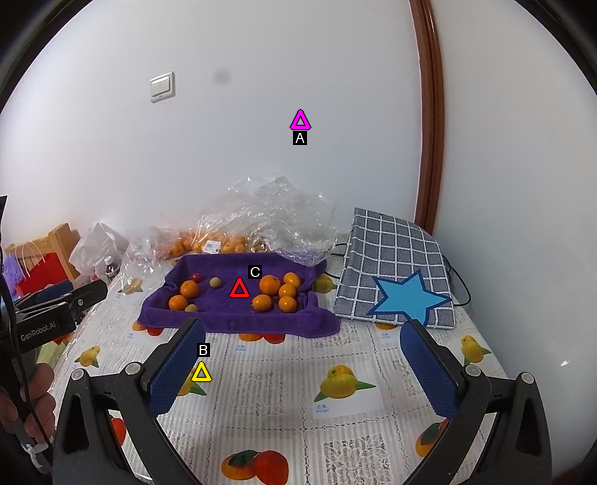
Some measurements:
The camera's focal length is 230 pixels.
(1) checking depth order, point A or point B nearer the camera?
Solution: point B
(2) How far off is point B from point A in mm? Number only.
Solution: 635
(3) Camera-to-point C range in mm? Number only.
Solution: 489
